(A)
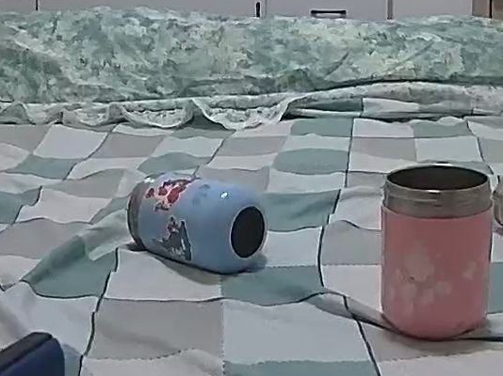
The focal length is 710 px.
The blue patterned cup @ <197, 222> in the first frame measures 0.079 m across.
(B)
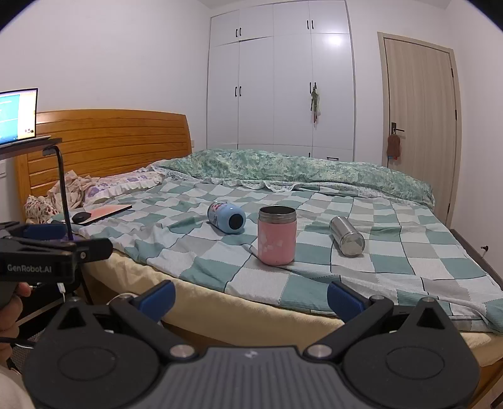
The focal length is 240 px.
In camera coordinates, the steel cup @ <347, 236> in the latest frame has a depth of 0.517 m.
